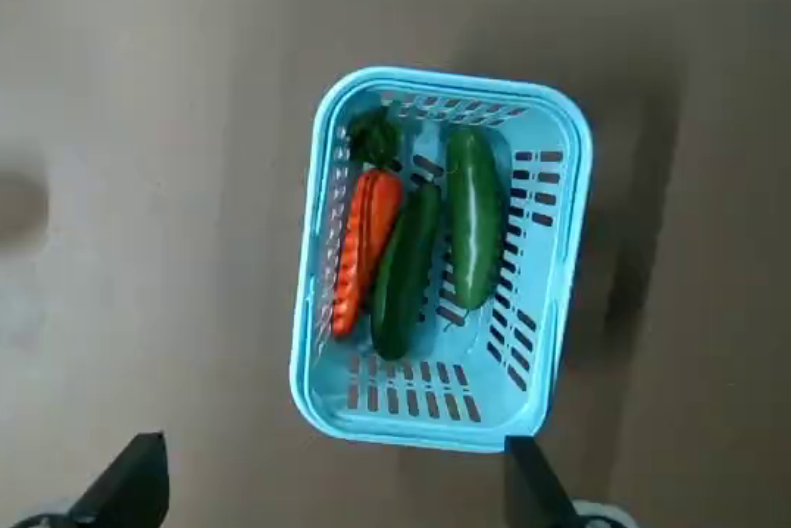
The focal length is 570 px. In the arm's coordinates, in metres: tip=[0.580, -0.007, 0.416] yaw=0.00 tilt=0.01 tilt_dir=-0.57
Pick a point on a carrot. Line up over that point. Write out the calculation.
Carrot: pixel (365, 249)
Going straight down, the gripper lands at: (360, 251)
Error right in the picture ≈ 0.005 m
Error up in the picture ≈ 0.002 m
Picture right, in the arm's axes = (cos(yaw), sin(yaw)) = (cos(0.00), sin(0.00)) = (1.000, 0.000)
Picture up, in the arm's axes = (-sin(yaw), cos(yaw)) = (0.000, 1.000)
Move = error right × picture right + error up × picture up = 0.005 × (1.000, 0.000) + 0.002 × (0.000, 1.000) = (0.005, 0.002) m
Target = tip + move = (0.580, -0.007) + (0.005, 0.002) = (0.585, -0.005) m
Length of the move = √(0.005² + 0.002²) = 0.005 m
Lined up before the move (within 0.02 m)? 0.005 < 0.02, so yes
